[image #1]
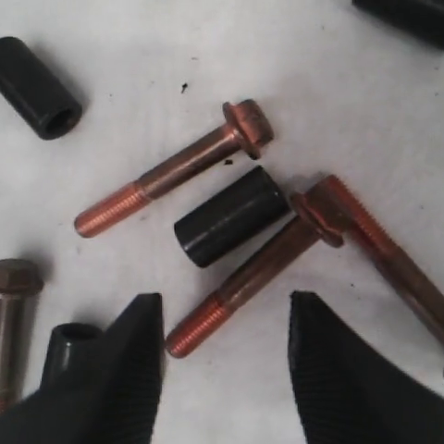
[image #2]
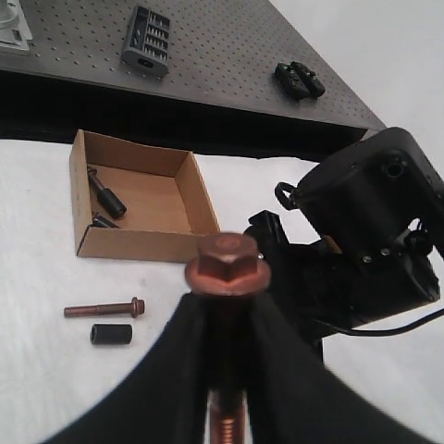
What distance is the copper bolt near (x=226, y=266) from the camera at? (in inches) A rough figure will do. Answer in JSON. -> {"result_in": 4}
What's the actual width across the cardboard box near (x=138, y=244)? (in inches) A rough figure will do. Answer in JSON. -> {"result_in": 6}
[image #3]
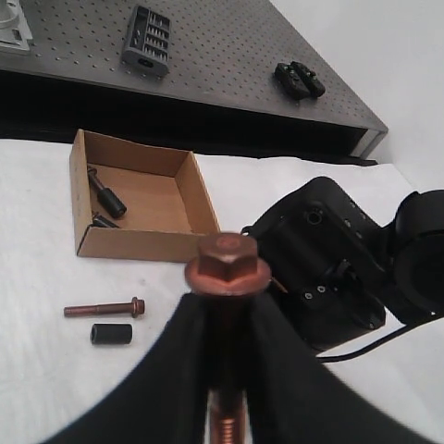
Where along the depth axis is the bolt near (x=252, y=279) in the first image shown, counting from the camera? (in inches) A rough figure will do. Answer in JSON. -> {"result_in": 6}
